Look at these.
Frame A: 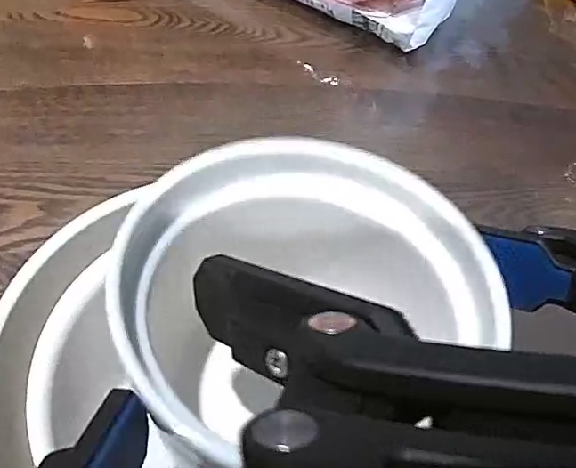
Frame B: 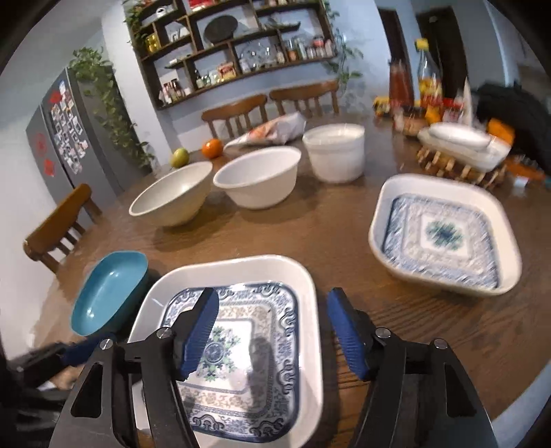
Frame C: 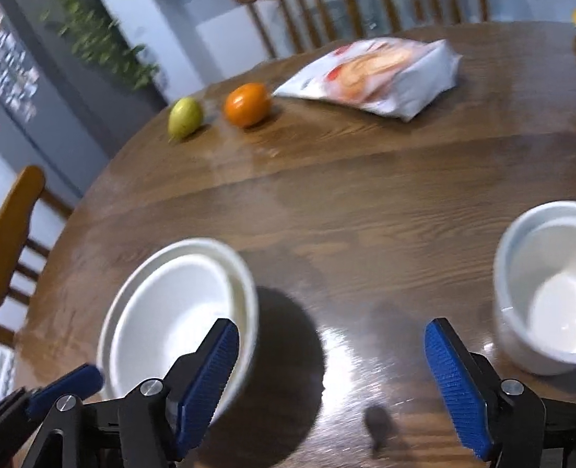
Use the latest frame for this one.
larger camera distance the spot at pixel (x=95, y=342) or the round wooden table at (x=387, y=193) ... spot at pixel (x=95, y=342)
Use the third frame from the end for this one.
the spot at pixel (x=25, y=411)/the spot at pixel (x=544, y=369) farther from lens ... spot at pixel (x=25, y=411)
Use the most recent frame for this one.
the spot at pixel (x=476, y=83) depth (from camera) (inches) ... 11.4
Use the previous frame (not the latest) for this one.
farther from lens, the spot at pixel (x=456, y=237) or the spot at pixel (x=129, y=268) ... spot at pixel (x=129, y=268)
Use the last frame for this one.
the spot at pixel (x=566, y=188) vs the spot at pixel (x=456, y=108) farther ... spot at pixel (x=456, y=108)
